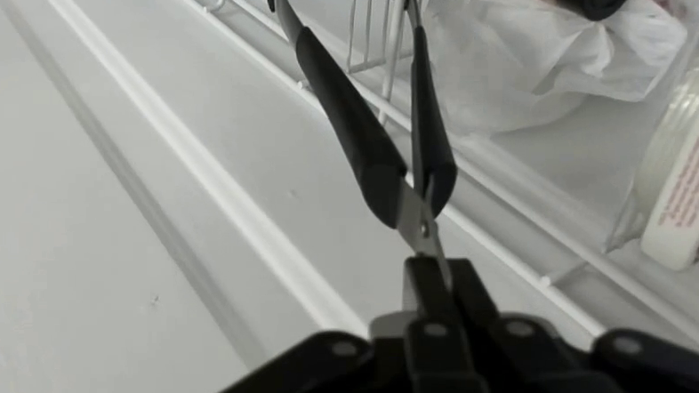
What's the range from the camera to the spot at pixel 226,239? (in centimeters) Approx. 30.2 cm
What's the range from the camera to the spot at pixel 83,373? (in centimeters) Approx. 24.1 cm
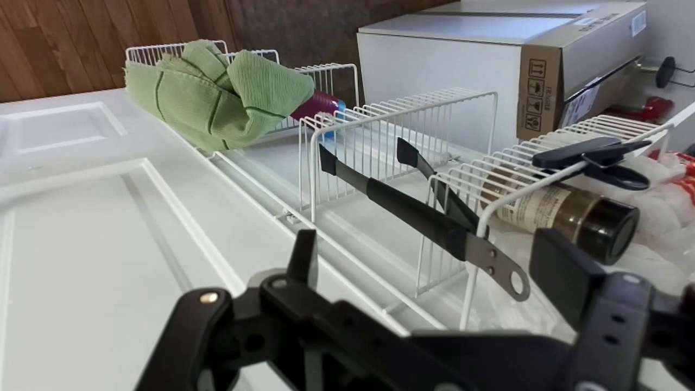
What's the range from the camera to the spot at pixel 29,227? (in centimeters) Approx. 47.5 cm
What's the range from the camera to the brown bottle at 548,209? (in centimeters) Approx. 28.9 cm
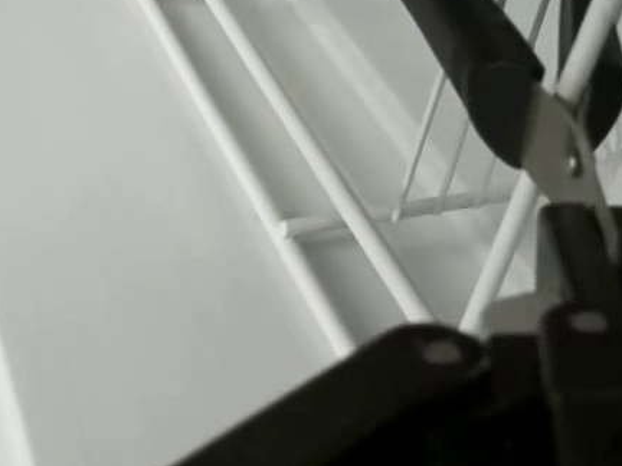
What's the range from the camera to the spot at pixel 340,176? (in centimeters) Approx. 29.0 cm
What's the range from the camera to the spot at pixel 481,225? (in centimeters) Approx. 30.4 cm
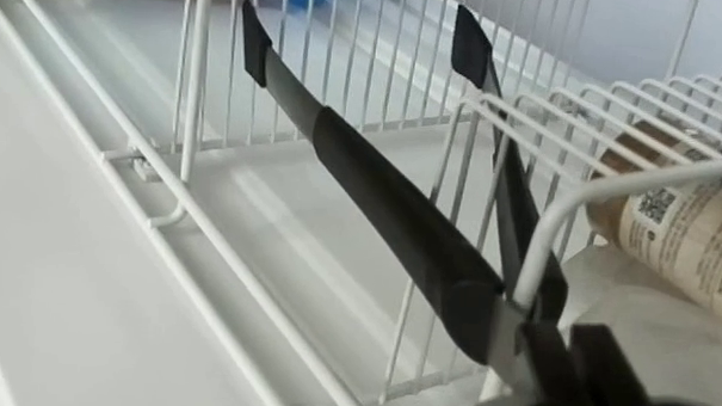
What's the range from the camera to the top basket at 678,174? (in centimeters) Approx. 20.3 cm
What's the range from the camera to the spot at pixel 251,145? (in centimeters) Approx. 47.3 cm
